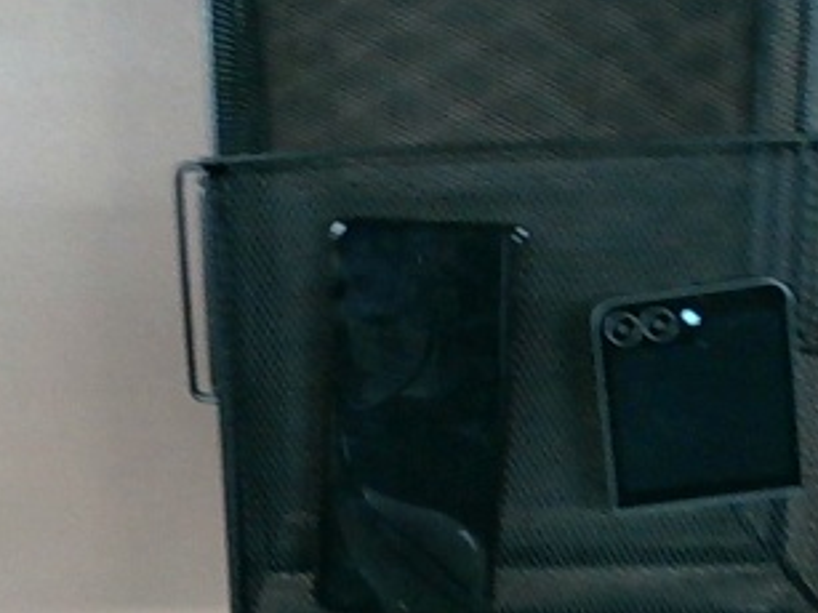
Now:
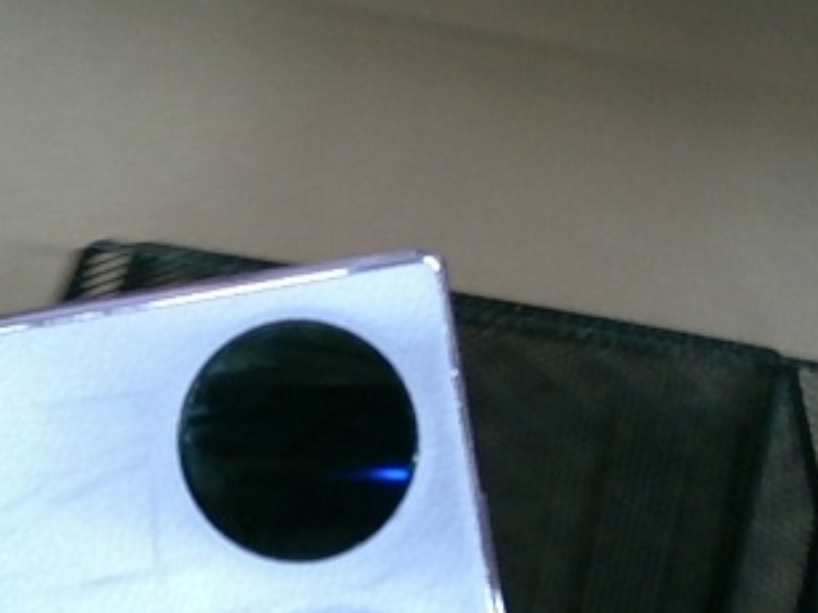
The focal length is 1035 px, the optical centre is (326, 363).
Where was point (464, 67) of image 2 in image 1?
out of view
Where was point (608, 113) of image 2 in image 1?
out of view
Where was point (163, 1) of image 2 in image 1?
out of view
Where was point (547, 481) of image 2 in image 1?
out of view
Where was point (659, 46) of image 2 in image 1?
out of view
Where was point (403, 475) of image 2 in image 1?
out of view
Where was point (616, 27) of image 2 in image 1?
out of view
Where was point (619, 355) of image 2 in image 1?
out of view
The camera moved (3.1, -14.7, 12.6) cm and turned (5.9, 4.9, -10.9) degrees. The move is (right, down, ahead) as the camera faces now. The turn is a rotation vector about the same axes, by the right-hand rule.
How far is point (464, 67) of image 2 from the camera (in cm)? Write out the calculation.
Same point in image 1: out of view, so can't triangulate
Depth ≈ 37.3 cm
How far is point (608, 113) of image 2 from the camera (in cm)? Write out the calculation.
Same point in image 1: out of view, so can't triangulate
Depth ≈ 37.5 cm
